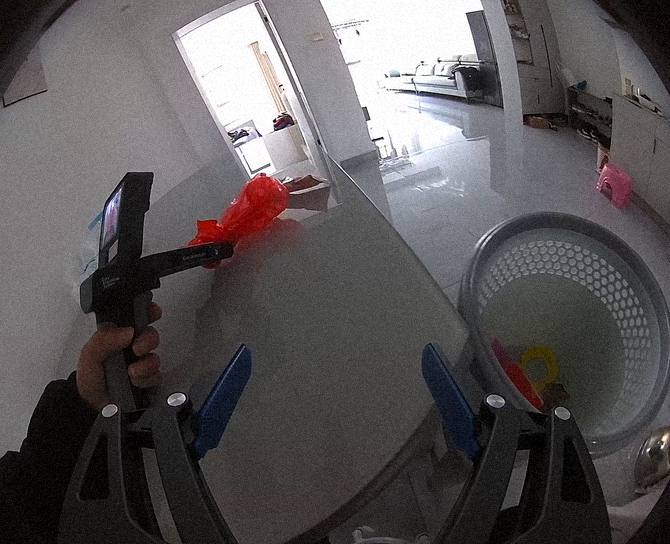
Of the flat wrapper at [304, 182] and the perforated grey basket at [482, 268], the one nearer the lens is the perforated grey basket.
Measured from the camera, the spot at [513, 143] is 181.8 cm away.
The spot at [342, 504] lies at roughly 10.8 cm from the camera.
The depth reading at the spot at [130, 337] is 16.6 cm.
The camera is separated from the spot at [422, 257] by 125.0 cm.
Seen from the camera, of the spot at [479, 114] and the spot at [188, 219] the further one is the spot at [479, 114].
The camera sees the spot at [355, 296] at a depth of 20.6 cm.
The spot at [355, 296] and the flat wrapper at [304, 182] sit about 21.5 cm from each other.
